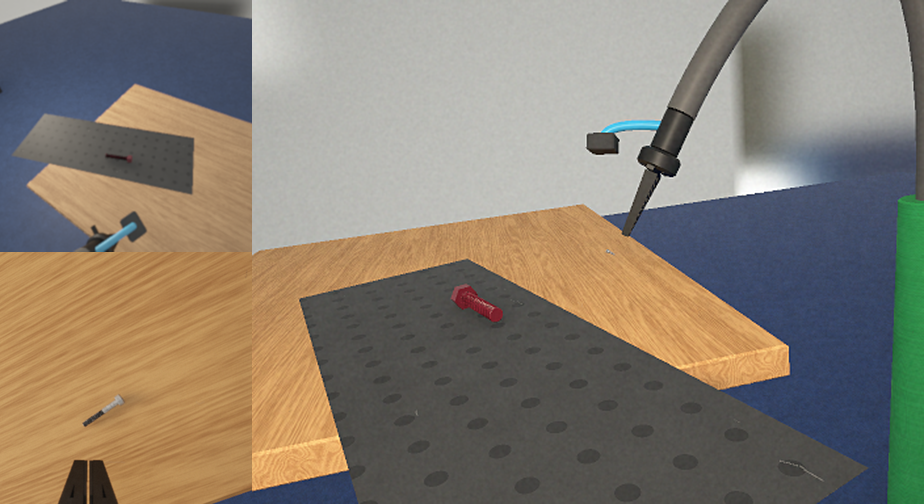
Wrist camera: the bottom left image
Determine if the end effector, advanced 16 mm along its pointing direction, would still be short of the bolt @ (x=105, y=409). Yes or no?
yes
